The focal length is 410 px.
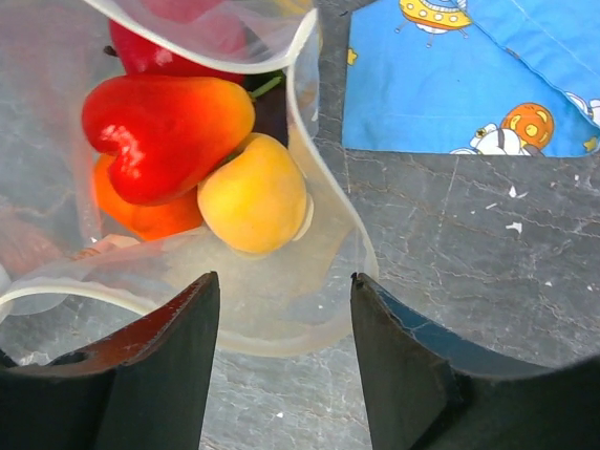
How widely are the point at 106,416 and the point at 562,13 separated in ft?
1.15

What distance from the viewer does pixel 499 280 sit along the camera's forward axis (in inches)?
11.78

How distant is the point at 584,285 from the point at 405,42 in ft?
0.71

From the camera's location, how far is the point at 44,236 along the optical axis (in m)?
0.37

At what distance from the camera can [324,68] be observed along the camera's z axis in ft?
1.05

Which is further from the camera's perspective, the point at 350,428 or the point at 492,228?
the point at 350,428

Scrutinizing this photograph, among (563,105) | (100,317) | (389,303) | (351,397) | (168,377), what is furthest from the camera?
(100,317)

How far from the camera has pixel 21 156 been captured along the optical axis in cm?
36.9

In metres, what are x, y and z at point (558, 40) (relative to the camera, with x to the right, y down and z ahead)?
(0.175, -0.125, 0.282)

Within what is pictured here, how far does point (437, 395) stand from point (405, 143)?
0.26 meters

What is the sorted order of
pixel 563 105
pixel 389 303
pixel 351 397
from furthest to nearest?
pixel 351 397
pixel 563 105
pixel 389 303

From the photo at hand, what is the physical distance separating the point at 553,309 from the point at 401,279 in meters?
0.11

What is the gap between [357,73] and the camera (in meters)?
0.31

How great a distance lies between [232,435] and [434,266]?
21.7 centimetres

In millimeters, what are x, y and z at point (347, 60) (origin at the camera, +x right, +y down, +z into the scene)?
(36, -126, 315)

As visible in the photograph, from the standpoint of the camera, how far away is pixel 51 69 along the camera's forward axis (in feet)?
1.19

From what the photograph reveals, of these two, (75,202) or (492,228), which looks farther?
(75,202)

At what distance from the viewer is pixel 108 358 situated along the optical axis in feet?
0.24

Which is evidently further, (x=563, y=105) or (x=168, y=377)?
(x=563, y=105)

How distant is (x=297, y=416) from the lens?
32.8 centimetres

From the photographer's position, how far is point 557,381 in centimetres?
4.1

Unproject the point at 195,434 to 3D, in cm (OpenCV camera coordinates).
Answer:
(-2.9, 5.8, 11.2)
